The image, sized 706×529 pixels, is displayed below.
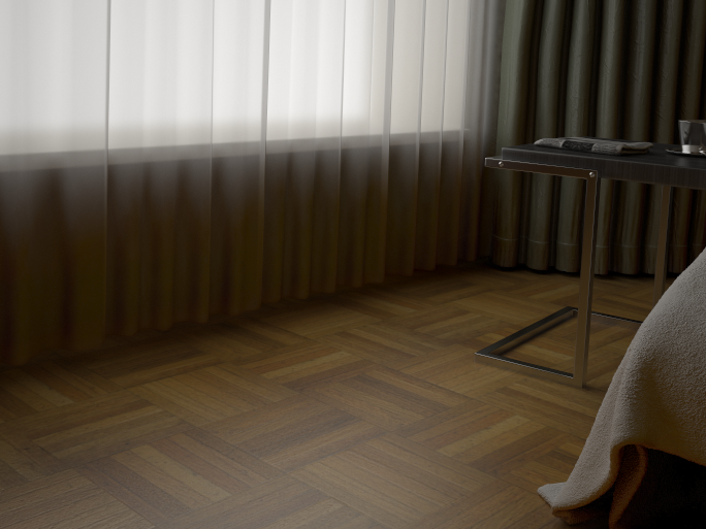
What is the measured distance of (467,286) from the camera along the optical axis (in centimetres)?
291

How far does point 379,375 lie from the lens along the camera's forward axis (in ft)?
6.90

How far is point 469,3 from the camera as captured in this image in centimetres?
281

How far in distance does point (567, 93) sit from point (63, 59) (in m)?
1.67

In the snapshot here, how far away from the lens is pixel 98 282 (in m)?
2.09

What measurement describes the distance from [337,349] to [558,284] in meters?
1.00

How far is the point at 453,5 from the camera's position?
2819mm

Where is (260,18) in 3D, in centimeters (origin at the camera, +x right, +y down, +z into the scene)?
(-24, -62, 228)

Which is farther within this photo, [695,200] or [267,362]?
[695,200]

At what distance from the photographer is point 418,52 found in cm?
269

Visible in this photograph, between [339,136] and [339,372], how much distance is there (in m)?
0.73

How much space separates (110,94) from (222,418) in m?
0.78

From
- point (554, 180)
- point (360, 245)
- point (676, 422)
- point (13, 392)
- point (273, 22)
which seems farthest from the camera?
point (554, 180)

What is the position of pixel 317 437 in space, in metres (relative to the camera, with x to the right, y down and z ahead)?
(-0.07, 0.33, 1.77)

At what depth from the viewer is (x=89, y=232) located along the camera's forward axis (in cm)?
205

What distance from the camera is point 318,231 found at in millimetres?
2596

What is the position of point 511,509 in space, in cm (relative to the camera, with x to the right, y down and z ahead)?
(26, 40, 152)

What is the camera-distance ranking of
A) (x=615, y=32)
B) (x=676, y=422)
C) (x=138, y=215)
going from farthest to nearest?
1. (x=615, y=32)
2. (x=138, y=215)
3. (x=676, y=422)

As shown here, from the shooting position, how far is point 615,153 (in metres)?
2.00

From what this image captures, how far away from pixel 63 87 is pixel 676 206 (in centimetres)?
204

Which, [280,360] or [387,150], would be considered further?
[387,150]

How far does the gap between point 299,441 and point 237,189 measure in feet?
2.58

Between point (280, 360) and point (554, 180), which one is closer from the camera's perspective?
point (280, 360)
